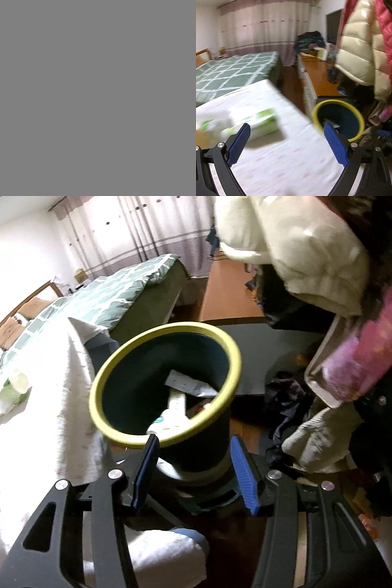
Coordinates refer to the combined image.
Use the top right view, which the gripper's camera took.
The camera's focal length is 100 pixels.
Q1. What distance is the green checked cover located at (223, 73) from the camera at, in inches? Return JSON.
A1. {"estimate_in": 43.4}

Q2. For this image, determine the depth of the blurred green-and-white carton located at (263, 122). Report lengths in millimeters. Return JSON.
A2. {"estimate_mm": 214}

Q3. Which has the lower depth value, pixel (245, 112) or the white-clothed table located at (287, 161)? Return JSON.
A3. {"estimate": "white-clothed table located at (287, 161)"}

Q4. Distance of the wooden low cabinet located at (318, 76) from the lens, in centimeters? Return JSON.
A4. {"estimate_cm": 99.8}

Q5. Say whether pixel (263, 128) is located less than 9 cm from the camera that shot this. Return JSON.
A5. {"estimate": false}

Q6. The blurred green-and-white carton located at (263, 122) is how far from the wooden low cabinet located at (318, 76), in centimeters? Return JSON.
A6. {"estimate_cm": 89.9}

